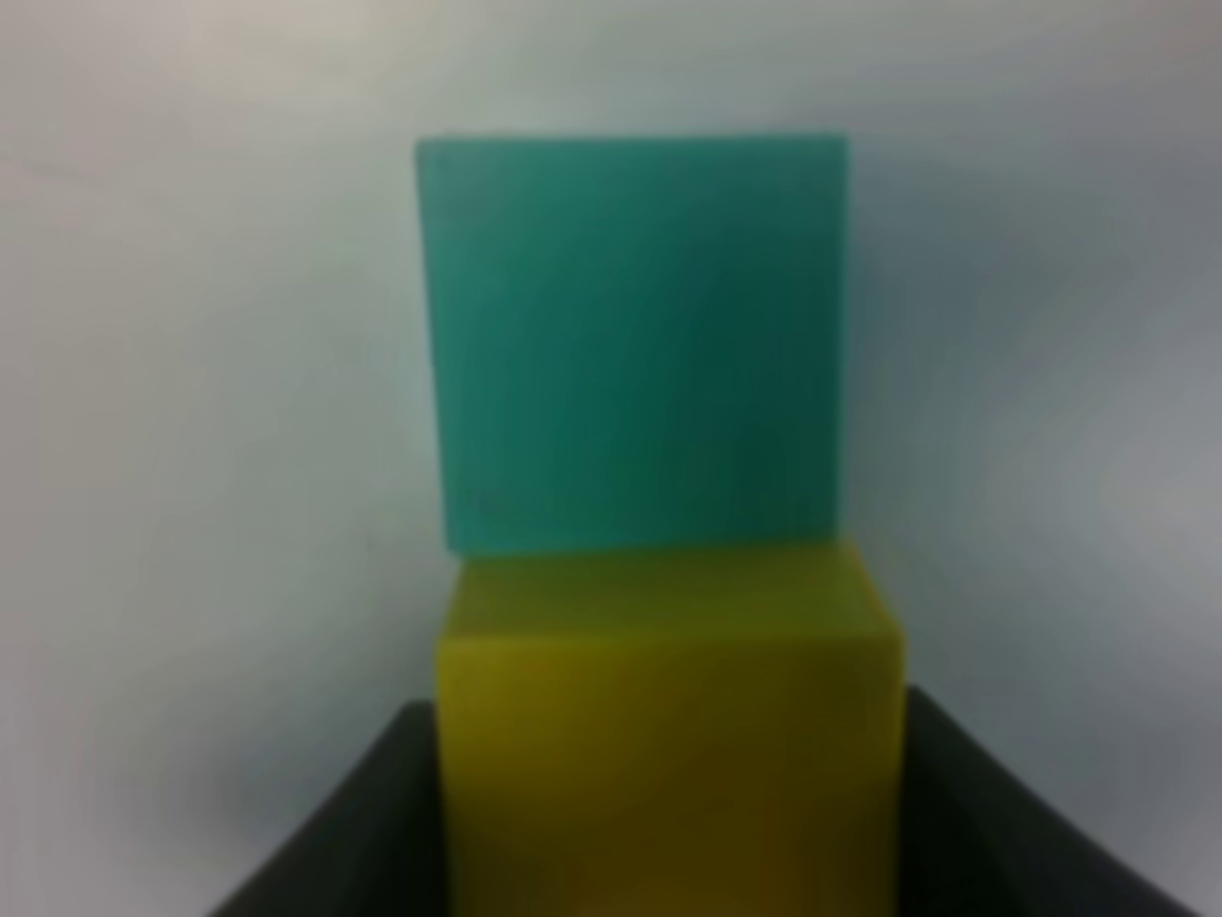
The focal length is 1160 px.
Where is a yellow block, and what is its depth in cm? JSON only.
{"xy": [673, 725], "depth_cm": 10.6}
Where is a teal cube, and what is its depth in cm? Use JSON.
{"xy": [592, 386], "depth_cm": 12.8}
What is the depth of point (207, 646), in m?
0.154
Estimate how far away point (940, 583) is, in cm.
16.2
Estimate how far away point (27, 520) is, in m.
0.147
